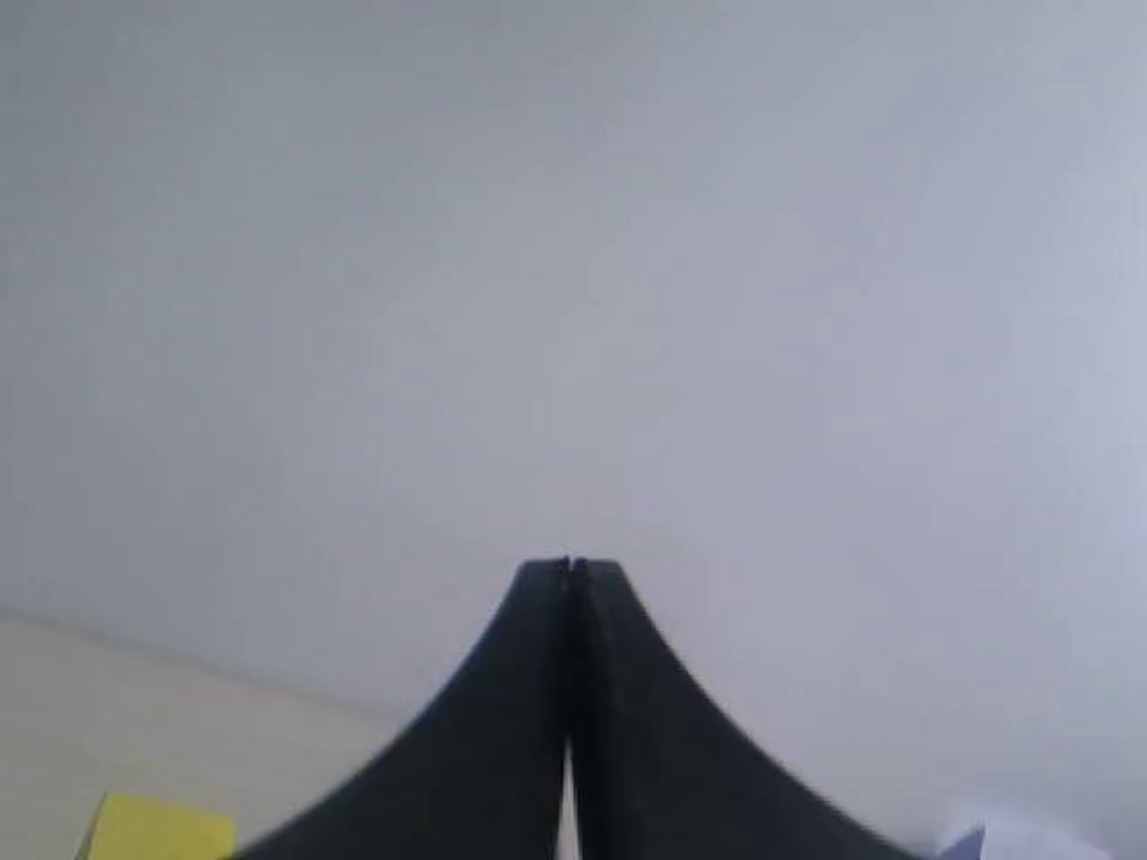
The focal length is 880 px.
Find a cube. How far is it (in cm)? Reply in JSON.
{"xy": [158, 832], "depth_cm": 39.7}
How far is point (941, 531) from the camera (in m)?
0.770
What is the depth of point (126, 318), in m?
0.611
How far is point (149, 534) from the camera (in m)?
0.644
